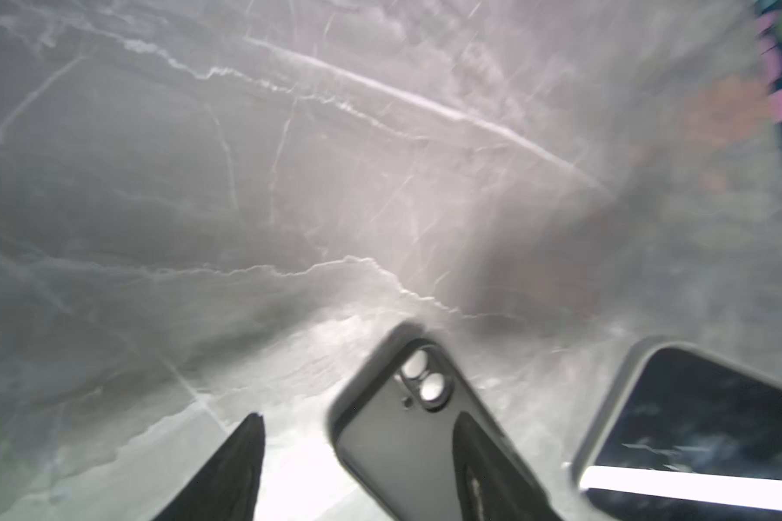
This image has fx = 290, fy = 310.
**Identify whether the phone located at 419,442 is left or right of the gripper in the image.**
right

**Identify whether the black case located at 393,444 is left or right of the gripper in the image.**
right

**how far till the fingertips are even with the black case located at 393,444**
3.9cm

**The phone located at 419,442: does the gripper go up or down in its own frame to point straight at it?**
down

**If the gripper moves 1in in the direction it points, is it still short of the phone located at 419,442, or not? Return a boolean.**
true

